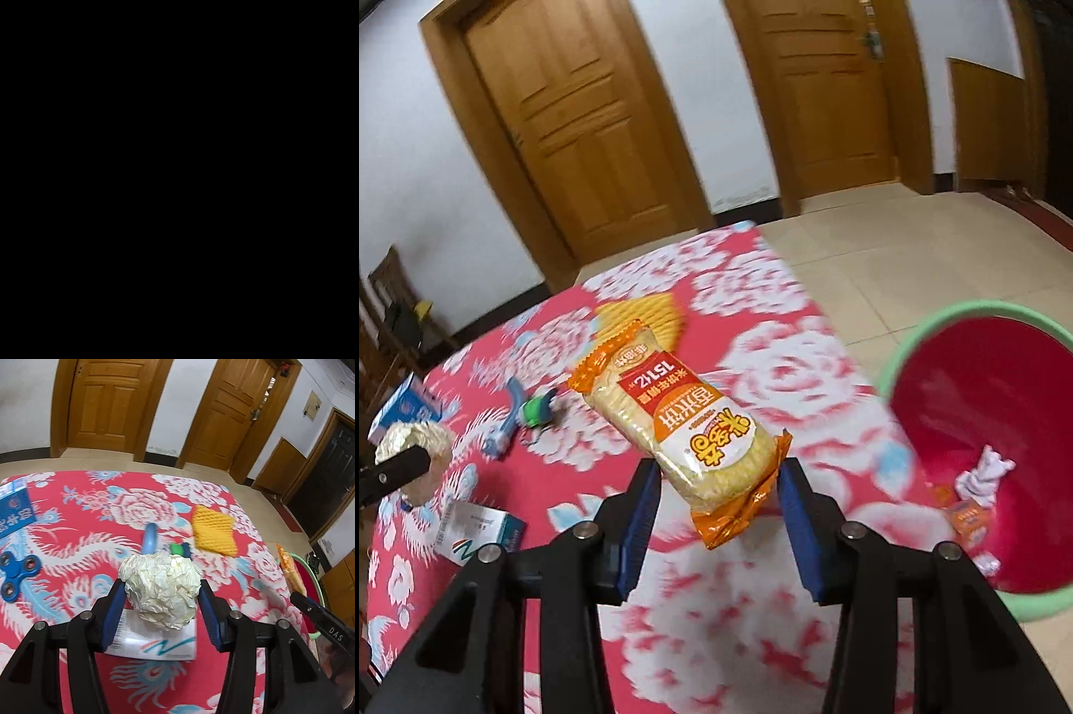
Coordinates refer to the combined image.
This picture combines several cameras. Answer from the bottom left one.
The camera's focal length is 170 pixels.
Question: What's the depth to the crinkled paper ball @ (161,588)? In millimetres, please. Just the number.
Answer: 96

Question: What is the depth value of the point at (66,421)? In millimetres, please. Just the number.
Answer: 1143

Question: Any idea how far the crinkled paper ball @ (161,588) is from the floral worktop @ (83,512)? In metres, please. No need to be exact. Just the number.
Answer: 0.21

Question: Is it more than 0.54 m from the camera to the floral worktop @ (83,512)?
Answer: No.

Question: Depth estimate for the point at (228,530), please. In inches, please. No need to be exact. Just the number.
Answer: 12

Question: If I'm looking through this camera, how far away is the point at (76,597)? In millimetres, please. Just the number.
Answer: 152

